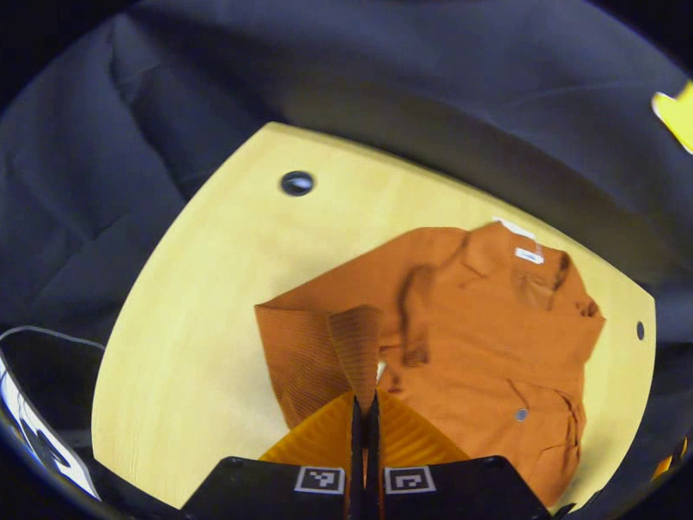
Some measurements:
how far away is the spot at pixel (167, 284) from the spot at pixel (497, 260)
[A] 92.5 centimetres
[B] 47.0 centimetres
[B]
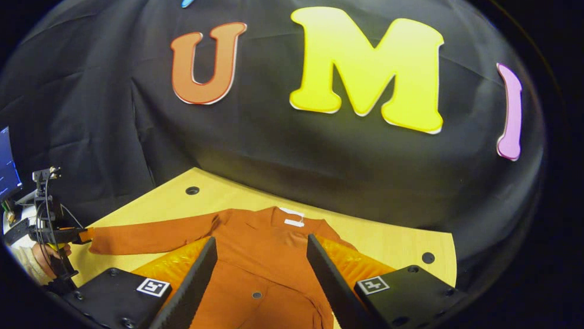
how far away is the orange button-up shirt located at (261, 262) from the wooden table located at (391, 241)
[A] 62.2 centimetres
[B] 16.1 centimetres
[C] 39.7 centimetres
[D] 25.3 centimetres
[C]
